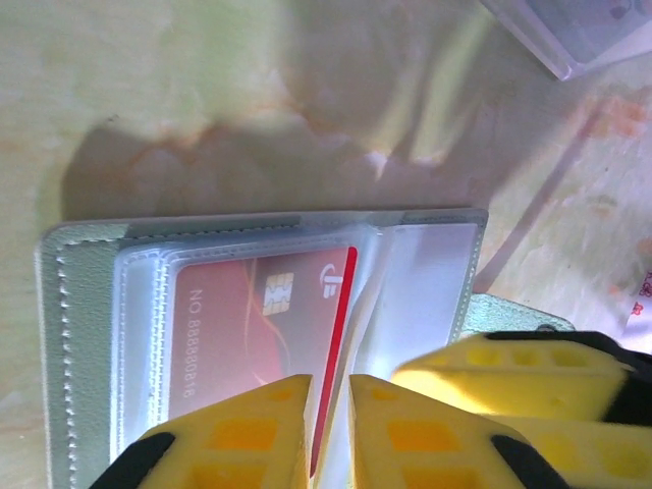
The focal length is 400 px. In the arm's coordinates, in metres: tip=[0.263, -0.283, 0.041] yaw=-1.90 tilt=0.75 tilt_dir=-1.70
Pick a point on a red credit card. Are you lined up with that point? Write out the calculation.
Red credit card: pixel (259, 321)
Where the gripper would land if lowered vertically: (285, 335)
Offset right in the picture ≈ -0.007 m
Offset up in the picture ≈ 0.008 m
Picture right, in the arm's axes = (cos(yaw), sin(yaw)) = (cos(-1.90), sin(-1.90)) = (-0.323, -0.946)
Picture up, in the arm's axes = (-sin(yaw), cos(yaw)) = (0.946, -0.323)
Move = offset right × picture right + offset up × picture up = -0.007 × (-0.323, -0.946) + 0.008 × (0.946, -0.323) = (0.010, 0.004) m
New position = tip + move = (0.263, -0.283) + (0.010, 0.004) = (0.273, -0.279) m
Distance to move = √(0.010² + 0.004²) = 0.011 m
Lined up (within 0.02 m)? 0.011 < 0.02, so yes
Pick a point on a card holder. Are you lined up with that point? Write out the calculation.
Card holder: pixel (329, 295)
Where the gripper would land if lowered vertically: (285, 335)
Offset right in the picture ≈ 0.016 m
Offset up in the picture ≈ 0.006 m
Picture right, in the arm's axes = (cos(yaw), sin(yaw)) = (cos(-1.90), sin(-1.90)) = (-0.323, -0.946)
Picture up, in the arm's axes = (-sin(yaw), cos(yaw)) = (0.946, -0.323)
Move = offset right × picture right + offset up × picture up = 0.016 × (-0.323, -0.946) + 0.006 × (0.946, -0.323) = (0.001, -0.017) m
New position = tip + move = (0.263, -0.283) + (0.001, -0.017) = (0.264, -0.300) m
Distance to move = √(0.001² + (-0.017)²) = 0.017 m
Lined up (within 0.02 m)? 0.017 < 0.02, so yes
